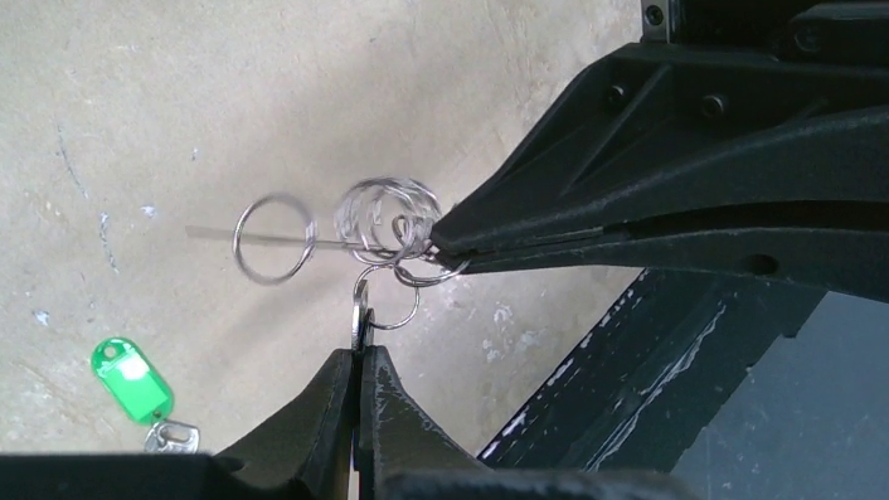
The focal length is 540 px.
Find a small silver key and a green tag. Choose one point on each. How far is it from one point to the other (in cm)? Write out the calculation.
Small silver key: at (171, 437), depth ≈ 27.5 cm
Green tag: at (127, 374), depth ≈ 26.7 cm
Offset in the image plane ≈ 3.9 cm
Depth offset = 27.5 - 26.7 = 0.8 cm
Straight-line distance = √(offset in the image plane² + depth offset²) = √(3.9² + 0.8²) = 4.0 cm
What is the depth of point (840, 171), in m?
0.111
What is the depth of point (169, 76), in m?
0.273
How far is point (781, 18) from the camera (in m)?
0.136
